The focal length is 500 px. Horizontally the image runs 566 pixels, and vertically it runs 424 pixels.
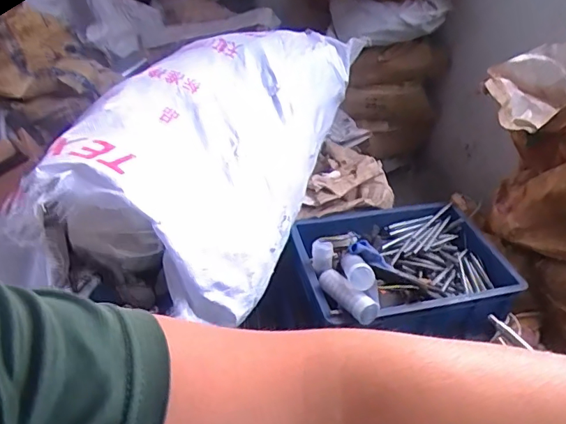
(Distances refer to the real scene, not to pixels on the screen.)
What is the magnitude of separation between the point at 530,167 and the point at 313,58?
552 millimetres

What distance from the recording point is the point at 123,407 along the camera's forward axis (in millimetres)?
214

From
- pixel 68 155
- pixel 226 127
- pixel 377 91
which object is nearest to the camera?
pixel 68 155

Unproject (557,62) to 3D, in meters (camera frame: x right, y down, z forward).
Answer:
(0.587, -0.320, 1.073)

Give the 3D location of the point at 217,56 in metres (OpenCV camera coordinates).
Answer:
(-0.130, -0.308, 0.997)

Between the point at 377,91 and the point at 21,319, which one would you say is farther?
the point at 377,91

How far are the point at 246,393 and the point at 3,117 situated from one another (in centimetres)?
152.0

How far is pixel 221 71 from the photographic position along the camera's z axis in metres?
0.981

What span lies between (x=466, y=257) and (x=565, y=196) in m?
0.231

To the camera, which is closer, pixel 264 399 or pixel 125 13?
pixel 264 399

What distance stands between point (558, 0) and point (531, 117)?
1.719 feet

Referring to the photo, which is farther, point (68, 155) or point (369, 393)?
point (68, 155)

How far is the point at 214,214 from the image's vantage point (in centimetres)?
86.4

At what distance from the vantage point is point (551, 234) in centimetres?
108.8

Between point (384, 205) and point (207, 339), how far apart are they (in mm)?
963

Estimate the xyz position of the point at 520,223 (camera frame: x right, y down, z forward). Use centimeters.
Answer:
(52.7, 2.6, 110.8)

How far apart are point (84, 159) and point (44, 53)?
35.45 inches

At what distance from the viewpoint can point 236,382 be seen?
227 millimetres

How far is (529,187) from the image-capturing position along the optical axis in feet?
3.593

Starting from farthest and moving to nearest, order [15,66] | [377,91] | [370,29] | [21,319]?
[377,91], [370,29], [15,66], [21,319]

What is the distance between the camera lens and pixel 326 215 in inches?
43.96

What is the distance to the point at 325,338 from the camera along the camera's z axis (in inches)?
9.99

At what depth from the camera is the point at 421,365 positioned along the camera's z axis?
9.06 inches
